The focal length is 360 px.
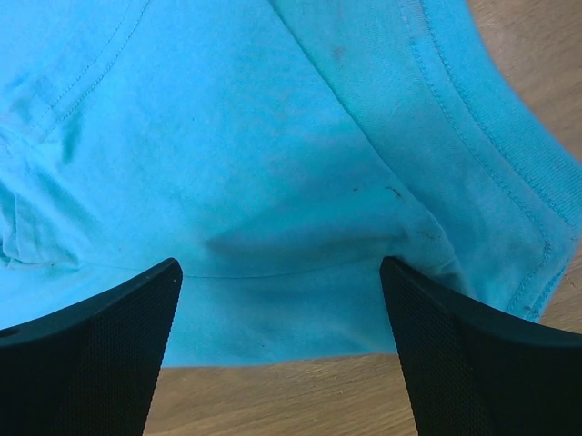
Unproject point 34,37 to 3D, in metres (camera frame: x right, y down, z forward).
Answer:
(-0.125, -0.088, 0.170)

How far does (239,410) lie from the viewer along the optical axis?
19.1 centimetres

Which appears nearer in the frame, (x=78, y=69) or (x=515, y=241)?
(x=515, y=241)

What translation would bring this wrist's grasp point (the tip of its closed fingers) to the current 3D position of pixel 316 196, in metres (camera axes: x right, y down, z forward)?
(0.016, -0.029, 0.002)

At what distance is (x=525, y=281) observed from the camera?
13.6 centimetres

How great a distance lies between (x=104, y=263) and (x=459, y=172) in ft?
0.584

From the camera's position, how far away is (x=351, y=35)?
13.4cm

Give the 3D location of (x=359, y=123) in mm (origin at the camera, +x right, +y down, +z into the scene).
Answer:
(26, -38, 141)

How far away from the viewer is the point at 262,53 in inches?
5.68

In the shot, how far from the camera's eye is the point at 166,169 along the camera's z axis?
16.8 centimetres

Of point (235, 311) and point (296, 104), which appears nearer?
point (296, 104)

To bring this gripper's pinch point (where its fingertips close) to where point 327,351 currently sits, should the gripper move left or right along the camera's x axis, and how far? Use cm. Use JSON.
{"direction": "right", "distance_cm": 2.2}

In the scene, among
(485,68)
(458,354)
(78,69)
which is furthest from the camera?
(78,69)

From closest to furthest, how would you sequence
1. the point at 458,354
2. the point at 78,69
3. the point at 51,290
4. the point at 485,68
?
the point at 458,354 → the point at 485,68 → the point at 78,69 → the point at 51,290

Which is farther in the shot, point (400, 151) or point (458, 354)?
point (400, 151)

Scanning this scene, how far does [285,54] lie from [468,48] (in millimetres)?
67

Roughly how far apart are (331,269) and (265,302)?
0.119 ft

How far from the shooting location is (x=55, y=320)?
8.6cm

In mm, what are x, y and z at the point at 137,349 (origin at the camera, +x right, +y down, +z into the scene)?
(-48, 40, 109)

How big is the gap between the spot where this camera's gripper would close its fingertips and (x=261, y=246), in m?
0.016

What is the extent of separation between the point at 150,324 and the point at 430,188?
0.114m

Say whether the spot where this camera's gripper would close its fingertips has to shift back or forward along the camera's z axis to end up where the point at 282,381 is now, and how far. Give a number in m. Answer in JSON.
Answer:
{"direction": "forward", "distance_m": 0.029}

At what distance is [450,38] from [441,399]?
117 millimetres

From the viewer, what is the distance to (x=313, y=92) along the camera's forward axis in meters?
0.143

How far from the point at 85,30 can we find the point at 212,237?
11.2 centimetres

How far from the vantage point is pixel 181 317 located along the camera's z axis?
18.4cm

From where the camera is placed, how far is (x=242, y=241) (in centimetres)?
16.2
